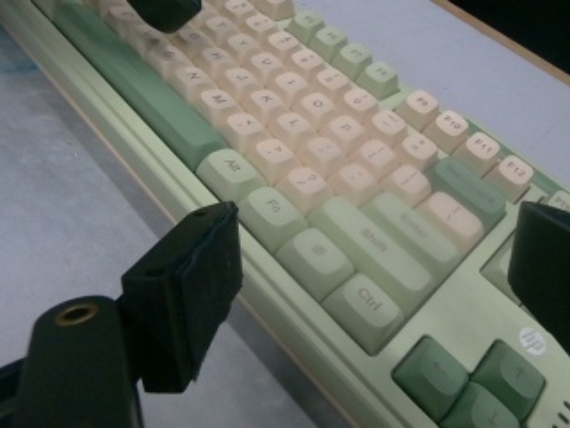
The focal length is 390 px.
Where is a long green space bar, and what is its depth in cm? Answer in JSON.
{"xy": [136, 95], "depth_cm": 15.9}
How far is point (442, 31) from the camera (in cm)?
37.8
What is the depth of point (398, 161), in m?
0.17
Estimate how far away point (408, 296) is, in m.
0.13
